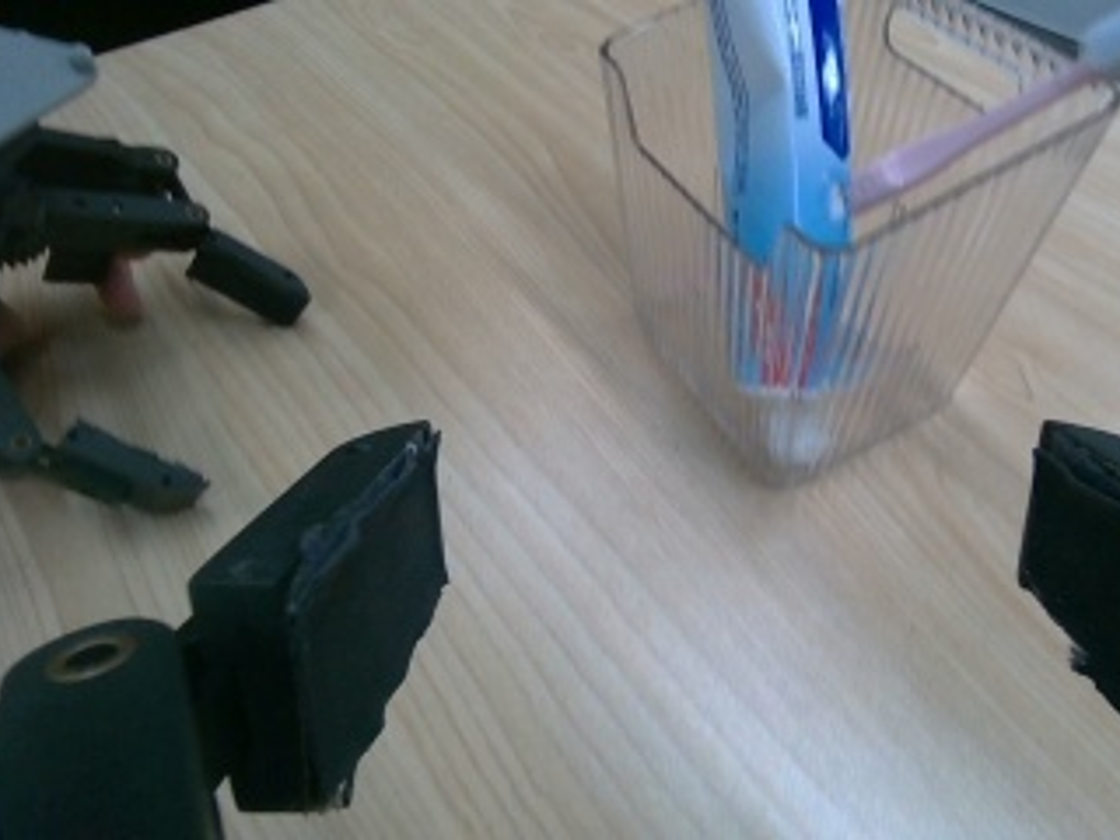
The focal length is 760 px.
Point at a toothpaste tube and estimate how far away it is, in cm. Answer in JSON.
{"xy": [775, 36], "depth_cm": 20.5}
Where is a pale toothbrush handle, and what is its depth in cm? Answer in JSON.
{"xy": [932, 152], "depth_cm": 21.7}
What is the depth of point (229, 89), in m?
0.408
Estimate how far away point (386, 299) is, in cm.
30.7
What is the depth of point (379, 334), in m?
0.295
